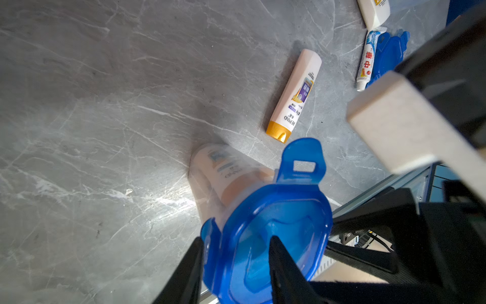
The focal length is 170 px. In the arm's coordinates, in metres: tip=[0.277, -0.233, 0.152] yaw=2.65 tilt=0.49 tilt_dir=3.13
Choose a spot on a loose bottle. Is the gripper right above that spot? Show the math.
Loose bottle: pixel (294, 92)
Where the gripper would land: (237, 245)
Gap right in the image ≈ 0.137 m
Gap up in the image ≈ 0.086 m
Image right, in the arm's axes = (cos(yaw), sin(yaw)) = (cos(2.65), sin(2.65)) = (-0.882, 0.472)
Image up, in the arm's axes = (-sin(yaw), cos(yaw)) = (-0.472, -0.882)
Move = gap right · image right + gap up · image up = 0.137 · (-0.882, 0.472) + 0.086 · (-0.472, -0.882) = (-0.161, -0.011) m
New position = tip + move = (0.277, -0.233) + (-0.161, -0.011) = (0.116, -0.244) m
Length of the move = √((-0.161)² + (-0.011)²) = 0.161 m
Lined up (within 0.02 m)? 0.161 ≥ 0.02, so no
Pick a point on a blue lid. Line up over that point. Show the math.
Blue lid: pixel (276, 223)
Where the gripper would land: (237, 245)
Gap right in the image ≈ 0.023 m
Gap up in the image ≈ 0.010 m
Image right, in the arm's axes = (cos(yaw), sin(yaw)) = (cos(2.65), sin(2.65)) = (-0.882, 0.472)
Image up, in the arm's axes = (-sin(yaw), cos(yaw)) = (-0.472, -0.882)
Move = gap right · image right + gap up · image up = 0.023 · (-0.882, 0.472) + 0.010 · (-0.472, -0.882) = (-0.025, 0.002) m
New position = tip + move = (0.277, -0.233) + (-0.025, 0.002) = (0.252, -0.231) m
Length of the move = √((-0.025)² + 0.002²) = 0.025 m
Lined up before moving (within 0.02 m)? 0.025 ≥ 0.02, so no
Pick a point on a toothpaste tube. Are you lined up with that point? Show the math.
Toothpaste tube: pixel (366, 57)
Where the gripper would land: (237, 245)
Gap right in the image ≈ 0.303 m
Gap up in the image ≈ 0.142 m
Image right, in the arm's axes = (cos(yaw), sin(yaw)) = (cos(2.65), sin(2.65)) = (-0.882, 0.472)
Image up, in the arm's axes = (-sin(yaw), cos(yaw)) = (-0.472, -0.882)
Move = gap right · image right + gap up · image up = 0.303 · (-0.882, 0.472) + 0.142 · (-0.472, -0.882) = (-0.334, 0.018) m
New position = tip + move = (0.277, -0.233) + (-0.334, 0.018) = (-0.057, -0.215) m
Length of the move = √((-0.334)² + 0.018²) = 0.334 m
Lined up (within 0.02 m)? 0.334 ≥ 0.02, so no
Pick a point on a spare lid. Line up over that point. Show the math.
Spare lid: pixel (392, 50)
Where the gripper would land: (237, 245)
Gap right in the image ≈ 0.376 m
Gap up in the image ≈ 0.160 m
Image right, in the arm's axes = (cos(yaw), sin(yaw)) = (cos(2.65), sin(2.65)) = (-0.882, 0.472)
Image up, in the arm's axes = (-sin(yaw), cos(yaw)) = (-0.472, -0.882)
Move = gap right · image right + gap up · image up = 0.376 · (-0.882, 0.472) + 0.160 · (-0.472, -0.882) = (-0.407, 0.036) m
New position = tip + move = (0.277, -0.233) + (-0.407, 0.036) = (-0.130, -0.197) m
Length of the move = √((-0.407)² + 0.036²) = 0.409 m
Lined up before moving (within 0.02 m)? 0.409 ≥ 0.02, so no
